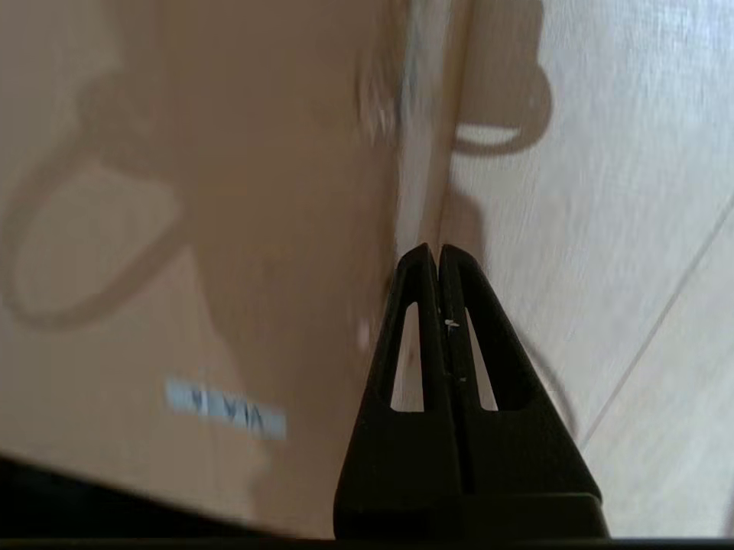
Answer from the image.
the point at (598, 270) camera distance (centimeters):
25.6
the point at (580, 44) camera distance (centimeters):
19.5
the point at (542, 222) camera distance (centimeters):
25.0
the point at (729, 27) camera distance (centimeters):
17.6
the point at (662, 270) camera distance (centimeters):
24.4
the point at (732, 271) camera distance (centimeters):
23.3
